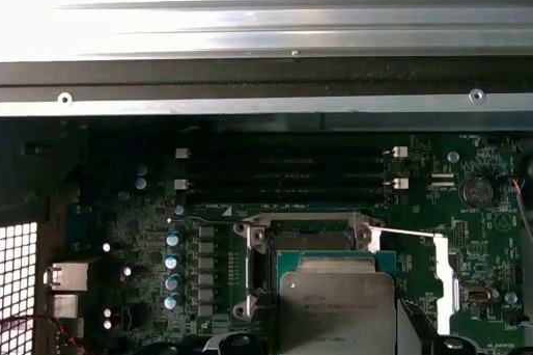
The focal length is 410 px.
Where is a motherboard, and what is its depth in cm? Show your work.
Position in the image: (195, 218)
Opposite edges: (66, 248), (520, 256)
Size in pixels = √((520 − 66)² + (256 − 248)²) = 454 px
Real size ≈ 30.5 cm
Distance = focal length × real size / size in pixels = 410 × 30.5 / 454 = 27.5 cm
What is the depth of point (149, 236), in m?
0.280
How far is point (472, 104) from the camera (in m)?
0.135
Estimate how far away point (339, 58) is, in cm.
13.5
